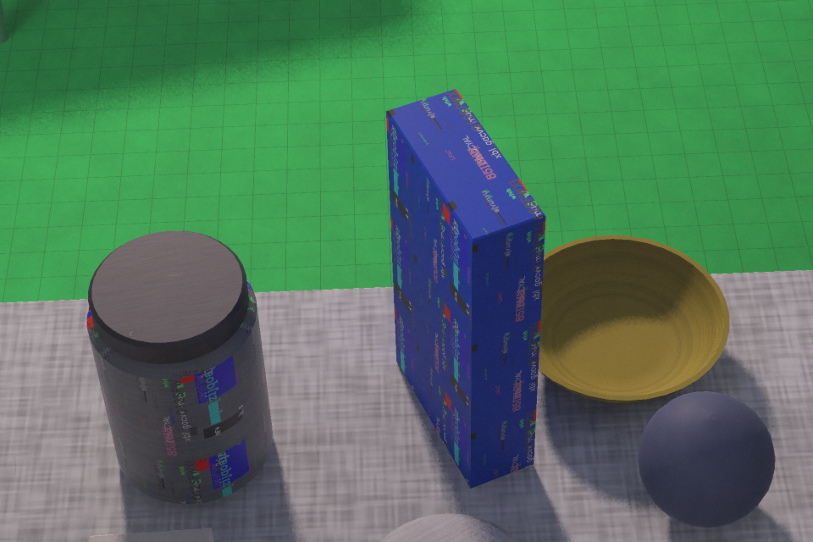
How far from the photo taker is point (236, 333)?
862 mm

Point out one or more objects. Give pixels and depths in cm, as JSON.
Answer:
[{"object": "jar", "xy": [180, 366], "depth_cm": 85.0}, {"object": "bowl", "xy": [627, 319], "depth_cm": 100.2}]

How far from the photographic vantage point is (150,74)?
2136 millimetres

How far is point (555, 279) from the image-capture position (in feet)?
3.30

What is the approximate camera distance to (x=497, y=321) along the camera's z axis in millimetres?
845

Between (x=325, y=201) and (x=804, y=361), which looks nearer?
(x=804, y=361)

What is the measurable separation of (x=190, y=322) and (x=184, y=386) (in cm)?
3.2

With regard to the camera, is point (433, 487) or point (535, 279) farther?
point (433, 487)

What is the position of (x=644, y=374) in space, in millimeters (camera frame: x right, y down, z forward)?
(127, 55, 976)

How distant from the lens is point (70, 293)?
1908 millimetres

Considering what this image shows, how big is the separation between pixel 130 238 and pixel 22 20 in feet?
1.32

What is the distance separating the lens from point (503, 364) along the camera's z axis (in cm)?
87.0

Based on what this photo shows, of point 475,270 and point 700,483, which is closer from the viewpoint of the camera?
point 475,270

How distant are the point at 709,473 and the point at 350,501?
18.4 cm

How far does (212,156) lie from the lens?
2.04 m

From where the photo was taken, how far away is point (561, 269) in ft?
3.31

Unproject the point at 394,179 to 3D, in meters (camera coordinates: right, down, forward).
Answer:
(-0.006, -0.044, 0.879)

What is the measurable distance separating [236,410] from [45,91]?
1.31 metres
